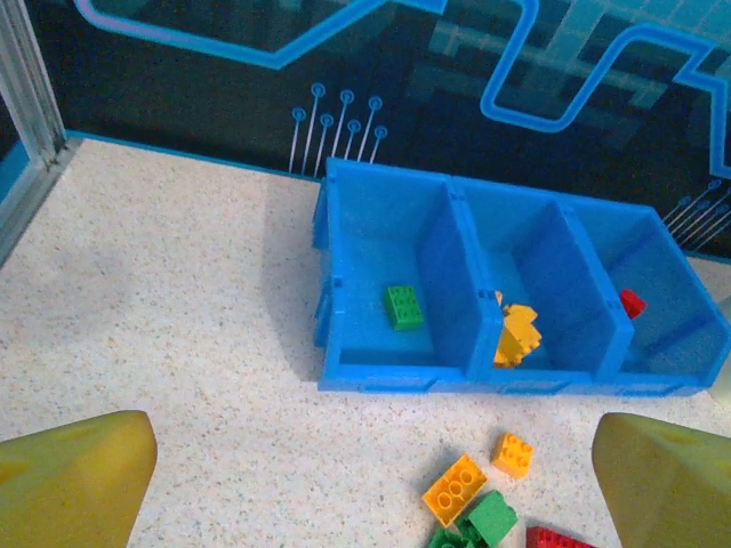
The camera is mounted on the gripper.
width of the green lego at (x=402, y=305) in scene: 36 mm
